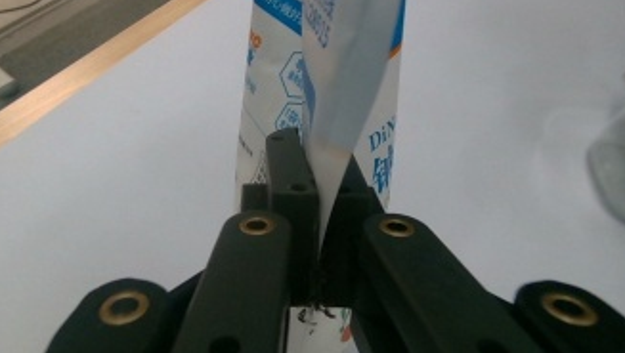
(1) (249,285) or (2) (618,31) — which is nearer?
(1) (249,285)

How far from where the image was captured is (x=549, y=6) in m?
0.389

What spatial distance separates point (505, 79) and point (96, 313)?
33.3 centimetres

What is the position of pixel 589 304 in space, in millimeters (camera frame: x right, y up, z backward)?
(41, -19, -66)

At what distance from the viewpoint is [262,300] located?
60 millimetres

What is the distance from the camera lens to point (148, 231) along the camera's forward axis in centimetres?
22.7

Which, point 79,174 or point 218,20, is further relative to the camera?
point 218,20

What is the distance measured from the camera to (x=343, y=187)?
9.4 centimetres

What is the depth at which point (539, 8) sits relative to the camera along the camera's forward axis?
386mm

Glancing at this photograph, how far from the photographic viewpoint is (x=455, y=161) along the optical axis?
0.899ft

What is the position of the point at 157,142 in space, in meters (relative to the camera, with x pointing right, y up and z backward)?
(-0.102, 0.023, -0.266)

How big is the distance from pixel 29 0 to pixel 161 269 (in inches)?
70.82

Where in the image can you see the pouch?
[348, 60]

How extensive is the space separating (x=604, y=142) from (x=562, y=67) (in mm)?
76

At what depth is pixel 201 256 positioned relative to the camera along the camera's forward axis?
0.727ft

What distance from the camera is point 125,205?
23.7 cm

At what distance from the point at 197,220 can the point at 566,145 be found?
0.801 ft
